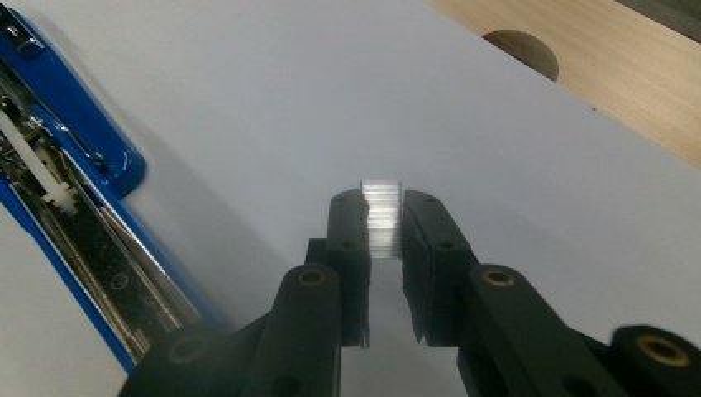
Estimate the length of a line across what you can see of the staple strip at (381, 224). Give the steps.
True size ≈ 2.1 cm
Opposite edges: (381, 181), (381, 258)
Size in pixels = 258 - 181 = 77 px
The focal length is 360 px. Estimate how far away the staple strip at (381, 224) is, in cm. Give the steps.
Distance from the camera = focal length · true size / size in pixels = 360 · 2.1 / 77 = 9.8 cm
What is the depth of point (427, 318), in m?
0.075
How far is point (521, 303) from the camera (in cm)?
6.1
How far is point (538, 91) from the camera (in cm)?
17.0
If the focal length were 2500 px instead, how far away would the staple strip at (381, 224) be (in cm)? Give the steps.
Distance from the camera = focal length · true size / size in pixels = 2500 · 2.1 / 77 = 68.2 cm
